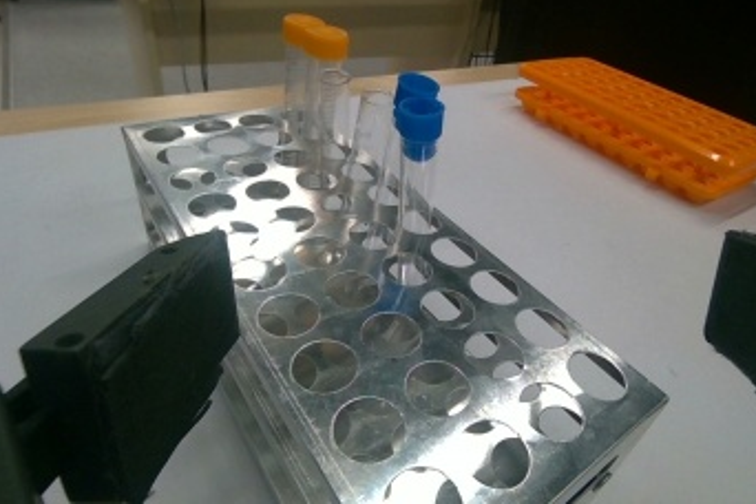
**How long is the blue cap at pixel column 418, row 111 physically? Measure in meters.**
0.022 meters

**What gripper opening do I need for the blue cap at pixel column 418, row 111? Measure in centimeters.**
1.5 centimeters

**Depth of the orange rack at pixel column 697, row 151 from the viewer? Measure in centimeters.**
39.5 centimeters

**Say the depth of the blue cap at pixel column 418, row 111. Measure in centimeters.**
17.3 centimeters

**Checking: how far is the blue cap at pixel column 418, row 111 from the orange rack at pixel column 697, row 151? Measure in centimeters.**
32.1 centimeters

